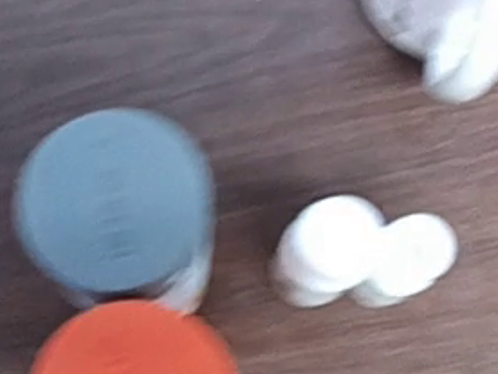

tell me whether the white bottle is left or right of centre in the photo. right
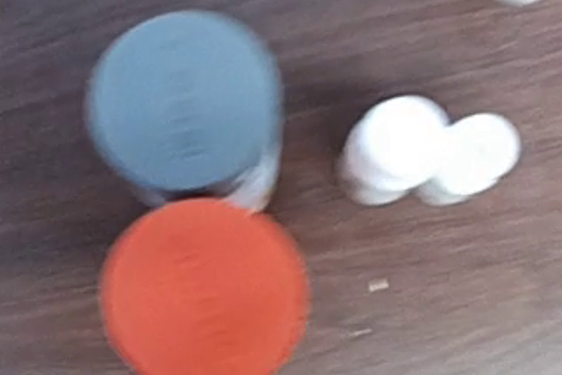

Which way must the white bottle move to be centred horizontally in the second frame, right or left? left
